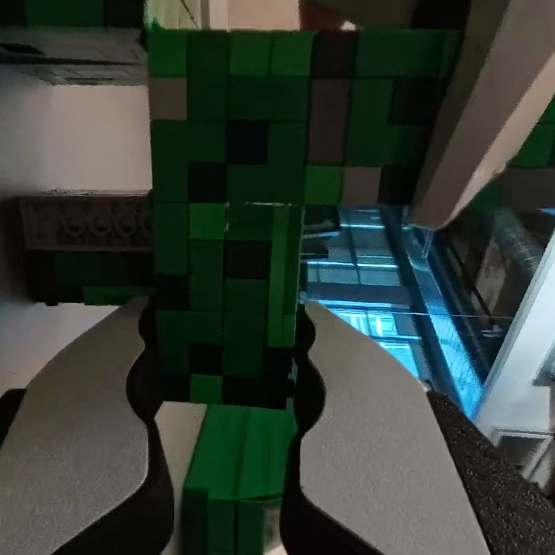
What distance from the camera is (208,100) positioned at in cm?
9.5

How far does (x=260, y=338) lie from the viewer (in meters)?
0.106

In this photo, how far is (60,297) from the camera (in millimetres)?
134

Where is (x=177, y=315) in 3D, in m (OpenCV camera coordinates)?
(-0.024, 0.010, 0.105)

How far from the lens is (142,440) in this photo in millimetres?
75

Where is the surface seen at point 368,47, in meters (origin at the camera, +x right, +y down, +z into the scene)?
(0.015, -0.041, 0.095)

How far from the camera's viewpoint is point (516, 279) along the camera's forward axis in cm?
445.4

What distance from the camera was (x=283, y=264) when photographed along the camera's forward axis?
103 millimetres

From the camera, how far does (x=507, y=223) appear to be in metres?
4.646

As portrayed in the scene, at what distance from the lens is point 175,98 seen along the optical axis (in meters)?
0.095

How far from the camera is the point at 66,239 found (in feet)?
0.430

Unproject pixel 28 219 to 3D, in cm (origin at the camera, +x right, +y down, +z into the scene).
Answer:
(-7.3, -1.6, 13.0)
